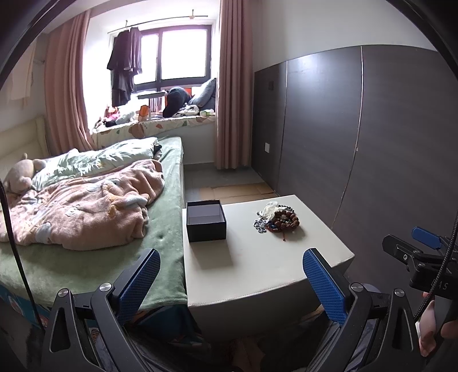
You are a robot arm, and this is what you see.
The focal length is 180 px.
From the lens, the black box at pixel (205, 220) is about 0.458 m away.
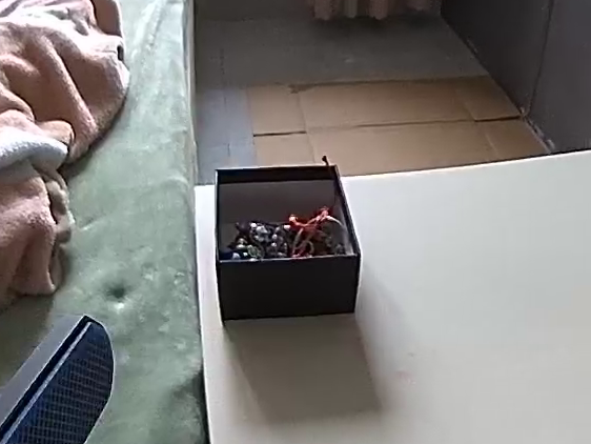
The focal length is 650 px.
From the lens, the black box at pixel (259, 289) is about 0.452 m away.
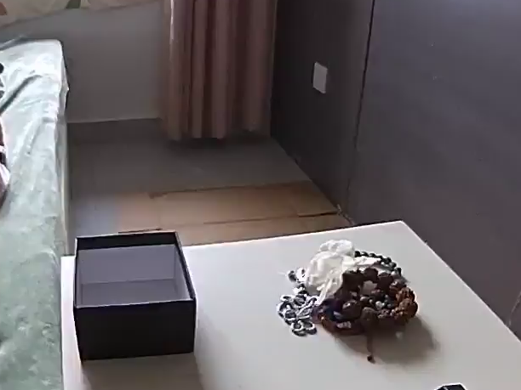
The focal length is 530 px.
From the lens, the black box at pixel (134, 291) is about 0.452 m away.
